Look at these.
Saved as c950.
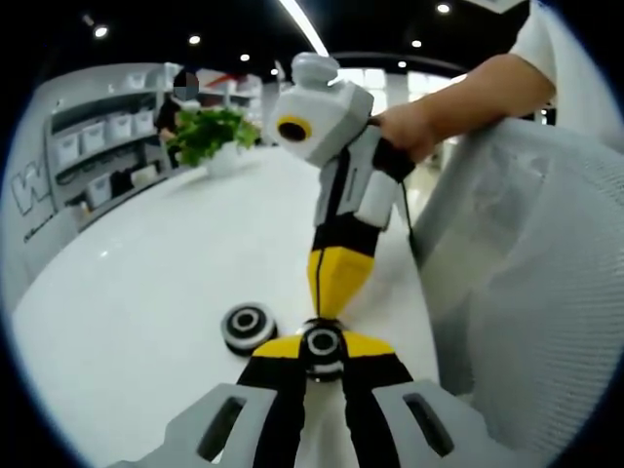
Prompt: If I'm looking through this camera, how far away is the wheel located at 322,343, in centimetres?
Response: 12.1

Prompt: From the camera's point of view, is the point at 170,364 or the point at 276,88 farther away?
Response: point at 276,88

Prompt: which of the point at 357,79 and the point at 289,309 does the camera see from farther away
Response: point at 357,79

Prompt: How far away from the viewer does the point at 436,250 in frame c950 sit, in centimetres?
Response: 22.5

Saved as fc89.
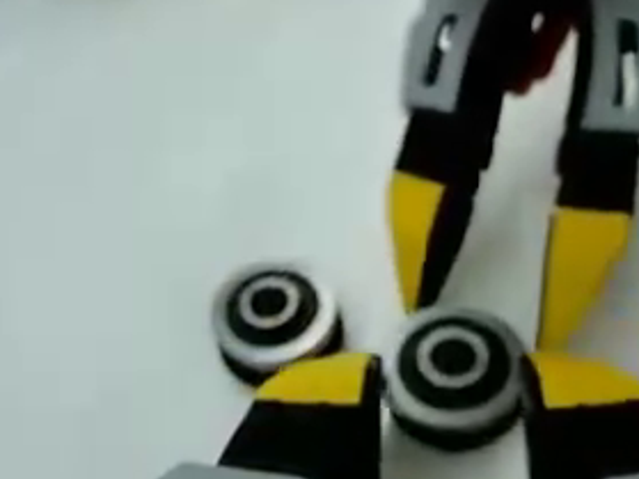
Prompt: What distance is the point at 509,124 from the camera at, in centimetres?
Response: 23.5

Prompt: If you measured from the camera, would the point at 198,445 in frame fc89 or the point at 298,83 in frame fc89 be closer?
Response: point at 198,445 in frame fc89

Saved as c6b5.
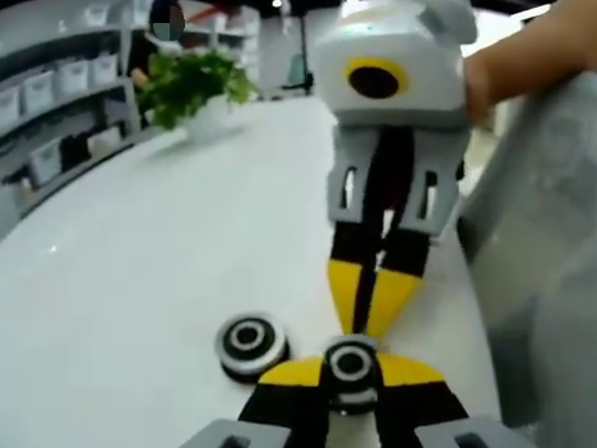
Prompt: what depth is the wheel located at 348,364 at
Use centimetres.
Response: 12.0

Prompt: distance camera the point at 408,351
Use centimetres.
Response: 13.6

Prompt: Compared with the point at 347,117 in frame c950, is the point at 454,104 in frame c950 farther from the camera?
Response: Yes

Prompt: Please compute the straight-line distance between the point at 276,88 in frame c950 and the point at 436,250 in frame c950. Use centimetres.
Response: 530.8

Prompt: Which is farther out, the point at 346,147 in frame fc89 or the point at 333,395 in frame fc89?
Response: point at 346,147 in frame fc89

